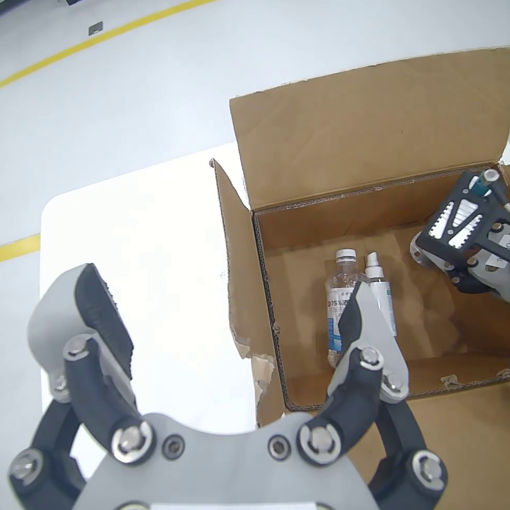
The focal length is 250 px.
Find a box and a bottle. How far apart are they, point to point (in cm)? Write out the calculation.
Box: at (350, 159), depth ≈ 27.8 cm
Bottle: at (381, 287), depth ≈ 37.3 cm
Offset in the image plane ≈ 17.8 cm
Depth offset = 37.3 − 27.8 = 9.5 cm
Distance = √(offset in the image plane² + depth offset²) = √(17.8² + 9.5²) = 20.2 cm
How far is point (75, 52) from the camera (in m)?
1.608
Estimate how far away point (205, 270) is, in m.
0.476
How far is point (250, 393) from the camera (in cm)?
41.6
